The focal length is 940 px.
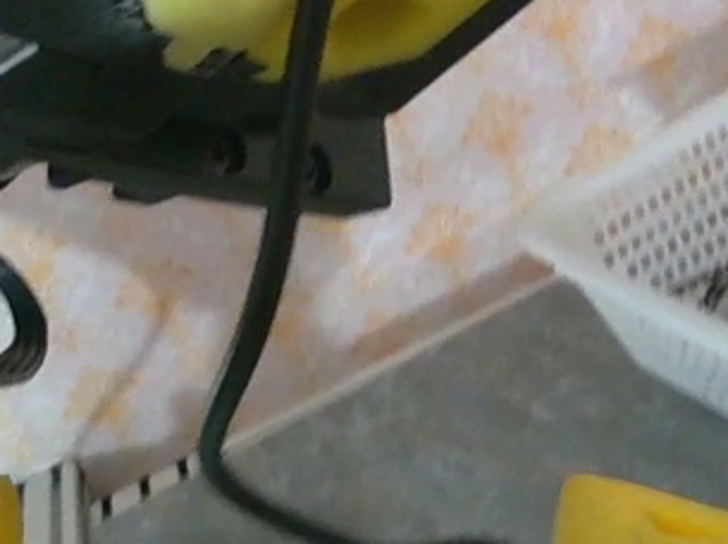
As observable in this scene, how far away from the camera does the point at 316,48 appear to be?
79mm

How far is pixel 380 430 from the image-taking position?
60.1 centimetres

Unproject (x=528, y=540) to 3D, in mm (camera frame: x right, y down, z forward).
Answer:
(80, 131, 485)

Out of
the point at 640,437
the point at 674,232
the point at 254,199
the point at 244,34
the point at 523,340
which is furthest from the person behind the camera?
the point at 523,340

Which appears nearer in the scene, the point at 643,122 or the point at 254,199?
the point at 254,199

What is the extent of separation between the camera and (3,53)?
72 millimetres

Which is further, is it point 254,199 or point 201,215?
point 201,215

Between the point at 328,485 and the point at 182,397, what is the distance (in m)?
0.184

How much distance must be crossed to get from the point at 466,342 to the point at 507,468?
13.2cm

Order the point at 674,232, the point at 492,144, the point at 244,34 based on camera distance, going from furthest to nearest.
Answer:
1. the point at 492,144
2. the point at 674,232
3. the point at 244,34

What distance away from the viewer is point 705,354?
0.444 metres

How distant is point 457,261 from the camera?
0.744 metres

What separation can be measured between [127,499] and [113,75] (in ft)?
2.053

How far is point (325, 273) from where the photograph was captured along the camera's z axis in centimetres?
71.3

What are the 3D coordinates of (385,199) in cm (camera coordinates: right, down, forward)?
(0.3, -1.0, 12.8)

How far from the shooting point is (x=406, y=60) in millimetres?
94

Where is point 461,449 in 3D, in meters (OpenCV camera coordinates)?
(0.055, 0.101, 0.559)

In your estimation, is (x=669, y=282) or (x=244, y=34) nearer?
(x=244, y=34)

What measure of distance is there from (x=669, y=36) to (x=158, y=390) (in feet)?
1.567

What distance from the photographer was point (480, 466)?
0.542m

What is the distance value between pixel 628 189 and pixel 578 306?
10.9cm

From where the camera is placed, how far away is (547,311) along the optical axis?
0.648 meters

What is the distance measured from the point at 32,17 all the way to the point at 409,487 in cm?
50.4
